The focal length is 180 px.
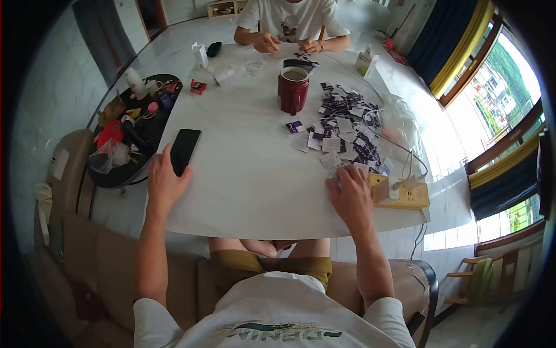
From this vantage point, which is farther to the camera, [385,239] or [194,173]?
[385,239]

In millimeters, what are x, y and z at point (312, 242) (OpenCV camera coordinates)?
(116, 245, 603)

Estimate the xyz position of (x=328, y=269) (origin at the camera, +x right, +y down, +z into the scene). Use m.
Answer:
(0.175, 0.352, 0.572)

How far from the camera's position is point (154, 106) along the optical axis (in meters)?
0.757

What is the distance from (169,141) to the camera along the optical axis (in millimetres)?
420

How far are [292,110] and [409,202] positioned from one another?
385 millimetres

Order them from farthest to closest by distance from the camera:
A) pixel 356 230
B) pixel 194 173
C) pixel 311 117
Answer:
pixel 311 117, pixel 194 173, pixel 356 230

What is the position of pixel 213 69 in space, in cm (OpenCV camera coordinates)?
(-25.3, -39.1, 54.8)

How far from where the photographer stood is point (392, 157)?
435mm

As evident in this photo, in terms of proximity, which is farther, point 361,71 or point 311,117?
point 361,71

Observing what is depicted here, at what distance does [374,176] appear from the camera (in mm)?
381

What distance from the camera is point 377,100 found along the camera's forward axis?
53.4 cm

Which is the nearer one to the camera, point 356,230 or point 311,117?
point 356,230

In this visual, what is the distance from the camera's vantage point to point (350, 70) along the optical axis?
0.590 m

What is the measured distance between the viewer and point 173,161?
41.9 centimetres

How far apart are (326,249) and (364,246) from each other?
12.89 inches

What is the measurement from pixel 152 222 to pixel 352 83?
2.380 feet

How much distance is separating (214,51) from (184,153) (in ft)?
1.705

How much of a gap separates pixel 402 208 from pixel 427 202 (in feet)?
0.347

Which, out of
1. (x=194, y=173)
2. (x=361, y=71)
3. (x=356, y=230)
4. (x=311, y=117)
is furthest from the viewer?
(x=361, y=71)

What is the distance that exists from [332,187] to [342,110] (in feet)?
0.774

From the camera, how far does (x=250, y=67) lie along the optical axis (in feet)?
1.775

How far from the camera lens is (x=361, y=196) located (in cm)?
30.9
